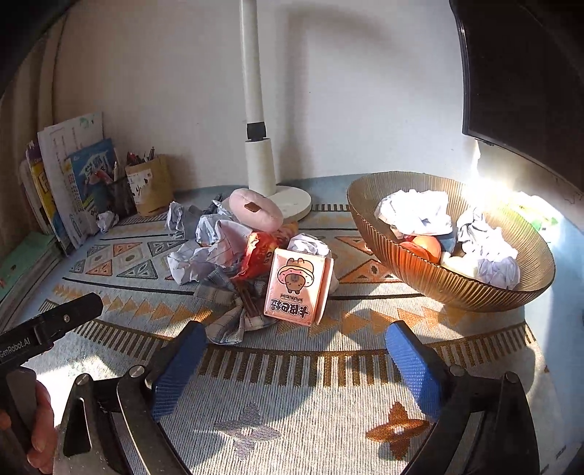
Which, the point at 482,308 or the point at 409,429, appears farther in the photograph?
the point at 482,308

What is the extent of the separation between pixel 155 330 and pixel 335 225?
0.268 meters

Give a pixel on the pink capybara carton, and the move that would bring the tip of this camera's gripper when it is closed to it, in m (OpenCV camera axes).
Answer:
(298, 288), offset (0.002, -0.014, 0.042)

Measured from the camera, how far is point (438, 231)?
203mm

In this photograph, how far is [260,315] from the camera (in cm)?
18.0

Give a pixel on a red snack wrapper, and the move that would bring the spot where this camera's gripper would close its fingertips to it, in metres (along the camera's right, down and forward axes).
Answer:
(261, 251), offset (-0.029, -0.043, 0.057)

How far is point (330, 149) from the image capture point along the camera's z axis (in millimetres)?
396

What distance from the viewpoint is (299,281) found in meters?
0.171

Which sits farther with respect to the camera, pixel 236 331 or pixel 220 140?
pixel 220 140

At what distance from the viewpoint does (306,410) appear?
4.94 inches

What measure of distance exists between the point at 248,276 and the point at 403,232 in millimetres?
173

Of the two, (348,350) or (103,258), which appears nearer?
(348,350)

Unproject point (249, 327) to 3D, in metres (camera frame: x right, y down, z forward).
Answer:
(-0.035, 0.054, 0.171)

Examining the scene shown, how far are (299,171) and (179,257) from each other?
0.306 meters

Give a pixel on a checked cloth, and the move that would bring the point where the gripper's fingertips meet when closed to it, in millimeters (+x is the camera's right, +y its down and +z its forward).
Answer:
[228,314], offset (-56, 10, 51)

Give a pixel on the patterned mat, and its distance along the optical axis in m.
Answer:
(292,387), 0.140 m

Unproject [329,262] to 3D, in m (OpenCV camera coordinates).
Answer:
(0.027, 0.003, 0.170)

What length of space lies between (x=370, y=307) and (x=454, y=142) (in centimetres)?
42.4

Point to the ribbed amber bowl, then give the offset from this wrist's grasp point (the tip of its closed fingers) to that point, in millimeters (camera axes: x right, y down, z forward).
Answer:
(453, 288), offset (107, -17, -4)

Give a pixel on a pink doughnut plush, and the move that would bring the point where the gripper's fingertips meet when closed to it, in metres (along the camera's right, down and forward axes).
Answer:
(255, 208), offset (-0.034, -0.079, 0.054)

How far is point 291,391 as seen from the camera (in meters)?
0.138

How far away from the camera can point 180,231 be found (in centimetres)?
29.5

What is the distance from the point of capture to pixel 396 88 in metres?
0.301
